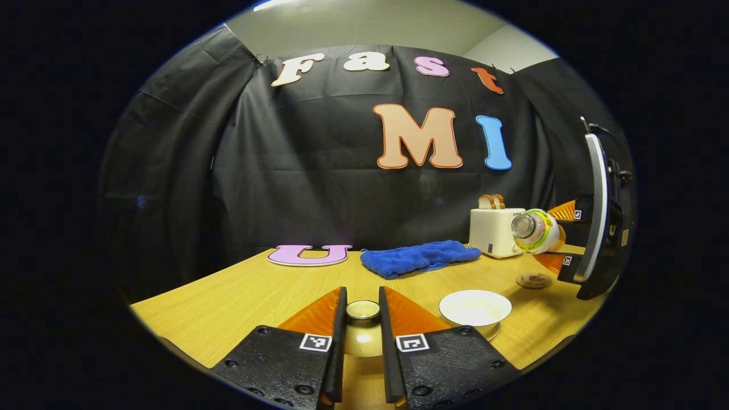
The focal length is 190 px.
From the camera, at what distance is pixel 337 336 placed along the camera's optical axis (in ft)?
0.242

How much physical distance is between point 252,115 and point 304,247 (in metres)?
0.700

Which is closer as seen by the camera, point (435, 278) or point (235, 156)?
point (435, 278)

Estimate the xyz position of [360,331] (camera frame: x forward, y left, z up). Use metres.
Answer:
(0.097, 0.002, -0.096)

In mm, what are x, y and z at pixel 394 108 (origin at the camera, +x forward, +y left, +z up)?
(660, -132, 472)

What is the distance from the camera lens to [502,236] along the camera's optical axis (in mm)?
401

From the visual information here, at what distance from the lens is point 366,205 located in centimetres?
69.8

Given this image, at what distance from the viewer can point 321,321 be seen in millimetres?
90

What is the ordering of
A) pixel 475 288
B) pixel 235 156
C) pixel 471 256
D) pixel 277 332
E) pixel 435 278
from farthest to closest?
pixel 235 156, pixel 471 256, pixel 435 278, pixel 475 288, pixel 277 332

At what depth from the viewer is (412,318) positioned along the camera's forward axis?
0.312ft

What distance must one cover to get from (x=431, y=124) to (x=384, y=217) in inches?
19.18

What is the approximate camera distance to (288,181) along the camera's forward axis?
26.39 inches

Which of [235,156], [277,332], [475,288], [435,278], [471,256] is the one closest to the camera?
[277,332]

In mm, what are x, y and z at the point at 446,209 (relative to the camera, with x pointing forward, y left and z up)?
(679, -331, -14)

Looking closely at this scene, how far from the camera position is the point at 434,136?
0.661 m

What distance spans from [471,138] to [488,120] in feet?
0.575

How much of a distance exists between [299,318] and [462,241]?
74.3 centimetres

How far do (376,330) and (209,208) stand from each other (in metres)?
0.795

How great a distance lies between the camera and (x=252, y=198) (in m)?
0.635

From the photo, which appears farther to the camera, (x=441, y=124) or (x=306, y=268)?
(x=441, y=124)

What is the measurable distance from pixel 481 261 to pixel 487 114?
0.783 m

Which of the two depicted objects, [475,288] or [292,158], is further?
[292,158]

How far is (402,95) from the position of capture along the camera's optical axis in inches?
26.26
